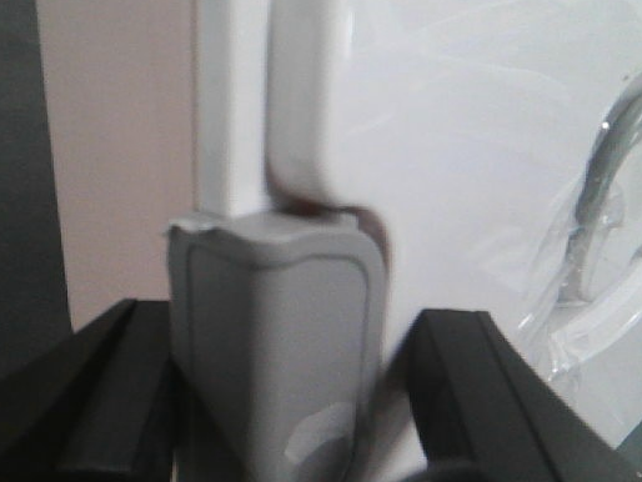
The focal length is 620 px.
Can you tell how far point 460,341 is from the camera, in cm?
The range from the camera to point 460,341 is 10.0 centimeters.
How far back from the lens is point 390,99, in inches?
Measured from the camera, point 390,99 is 3.5 inches away.
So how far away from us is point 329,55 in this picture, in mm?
Point 329,55 has a depth from the camera of 79 millimeters.
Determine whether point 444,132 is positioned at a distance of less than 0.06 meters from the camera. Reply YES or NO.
NO
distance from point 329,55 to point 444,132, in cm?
Between point 329,55 and point 444,132, the distance is 2.9 centimeters.
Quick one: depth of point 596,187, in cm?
Relative to the camera, point 596,187 sits at a depth of 14.9 centimeters.
